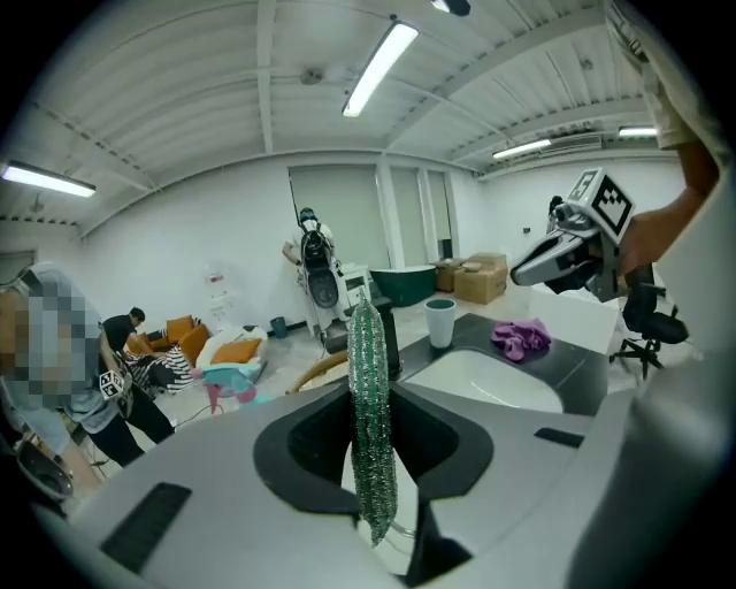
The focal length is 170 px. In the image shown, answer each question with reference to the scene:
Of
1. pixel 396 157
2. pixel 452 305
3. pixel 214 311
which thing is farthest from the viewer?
pixel 396 157

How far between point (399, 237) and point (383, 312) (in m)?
3.176

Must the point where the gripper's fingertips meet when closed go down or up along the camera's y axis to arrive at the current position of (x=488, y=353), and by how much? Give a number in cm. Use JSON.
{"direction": "down", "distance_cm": 9.6}

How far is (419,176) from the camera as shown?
3232 mm

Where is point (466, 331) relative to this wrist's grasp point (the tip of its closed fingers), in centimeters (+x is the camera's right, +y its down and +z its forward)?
(30.7, 5.9, 39.0)

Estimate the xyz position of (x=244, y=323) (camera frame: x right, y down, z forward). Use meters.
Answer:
(-1.931, 0.429, 2.370)

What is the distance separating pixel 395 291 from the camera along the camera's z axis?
2827 mm

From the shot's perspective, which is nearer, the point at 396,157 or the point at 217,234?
the point at 217,234

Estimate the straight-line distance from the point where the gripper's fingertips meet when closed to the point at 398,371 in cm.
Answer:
32.2

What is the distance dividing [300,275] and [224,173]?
2.093 meters

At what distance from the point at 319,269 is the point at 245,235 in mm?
1446

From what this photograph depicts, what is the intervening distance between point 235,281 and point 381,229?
2688 millimetres

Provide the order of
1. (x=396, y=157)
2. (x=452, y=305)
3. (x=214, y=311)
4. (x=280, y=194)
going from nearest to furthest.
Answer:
(x=452, y=305), (x=214, y=311), (x=280, y=194), (x=396, y=157)

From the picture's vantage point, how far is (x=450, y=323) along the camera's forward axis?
417 mm

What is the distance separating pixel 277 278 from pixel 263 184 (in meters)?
1.516

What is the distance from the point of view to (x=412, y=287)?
2.833 m

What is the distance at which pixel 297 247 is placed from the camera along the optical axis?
192.9cm

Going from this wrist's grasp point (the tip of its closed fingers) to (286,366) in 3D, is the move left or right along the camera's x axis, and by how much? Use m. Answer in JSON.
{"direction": "left", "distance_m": 0.928}

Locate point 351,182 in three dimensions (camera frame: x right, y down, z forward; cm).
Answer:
(-28.8, -207.3, 279.0)

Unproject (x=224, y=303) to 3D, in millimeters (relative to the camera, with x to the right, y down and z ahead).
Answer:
(-1921, 88, 1948)

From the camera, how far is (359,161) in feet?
8.687

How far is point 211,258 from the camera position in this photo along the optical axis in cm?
201.8

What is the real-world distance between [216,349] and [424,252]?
4080 mm

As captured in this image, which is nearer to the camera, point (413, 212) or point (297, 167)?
point (297, 167)

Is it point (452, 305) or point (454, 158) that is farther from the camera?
point (454, 158)

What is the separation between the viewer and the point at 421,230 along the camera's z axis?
3.561 m

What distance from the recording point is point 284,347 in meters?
2.209
